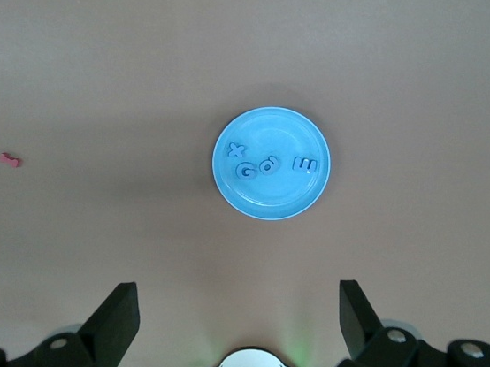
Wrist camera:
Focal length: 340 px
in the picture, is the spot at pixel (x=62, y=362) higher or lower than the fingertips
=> lower
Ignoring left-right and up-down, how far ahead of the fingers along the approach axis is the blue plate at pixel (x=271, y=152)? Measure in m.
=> 0.429 metres
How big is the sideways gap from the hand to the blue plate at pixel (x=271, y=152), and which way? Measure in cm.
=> right: 3.3 centimetres
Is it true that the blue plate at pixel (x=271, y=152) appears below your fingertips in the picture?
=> no
